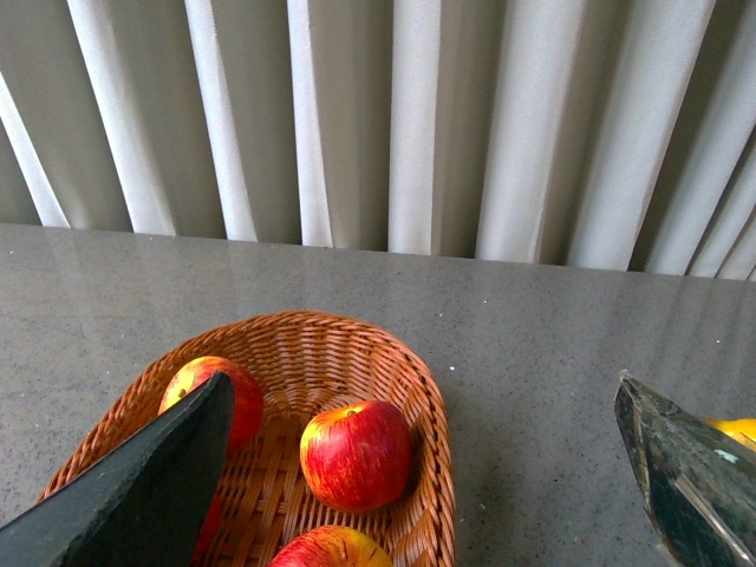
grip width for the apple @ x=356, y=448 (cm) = 7.1
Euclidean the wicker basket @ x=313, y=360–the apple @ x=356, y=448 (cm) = 16.0
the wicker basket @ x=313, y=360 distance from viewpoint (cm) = 43.4
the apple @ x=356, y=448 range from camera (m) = 0.283
